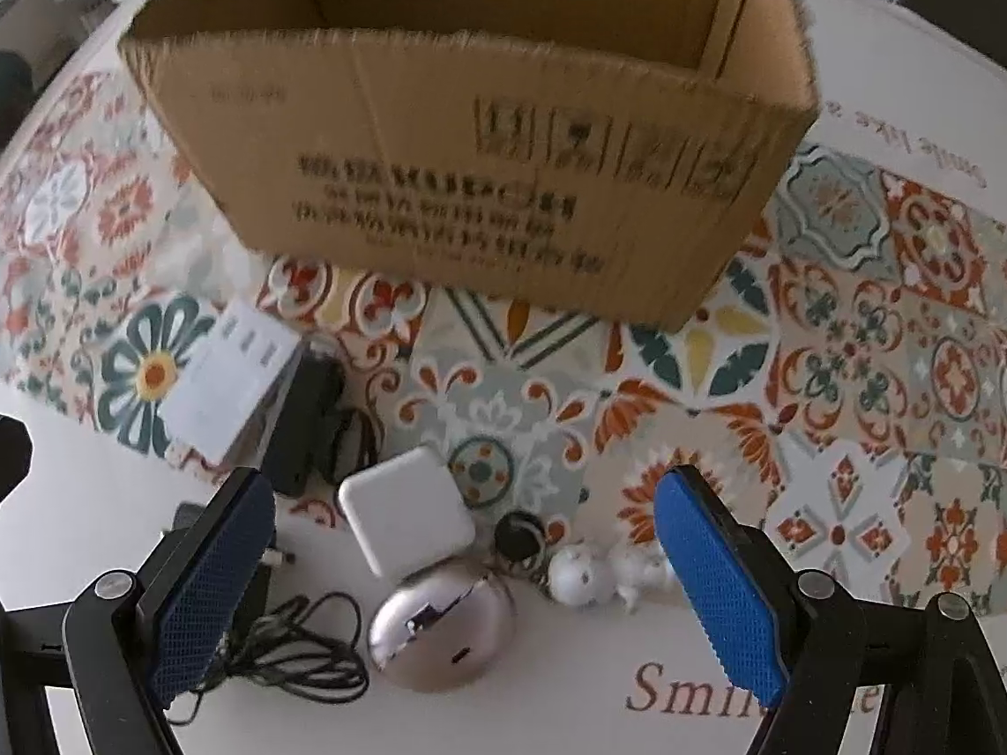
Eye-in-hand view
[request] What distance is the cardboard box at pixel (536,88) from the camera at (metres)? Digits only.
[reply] 0.13
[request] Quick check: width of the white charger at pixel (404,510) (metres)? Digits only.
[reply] 0.04
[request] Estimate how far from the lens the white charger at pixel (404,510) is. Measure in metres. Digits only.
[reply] 0.20
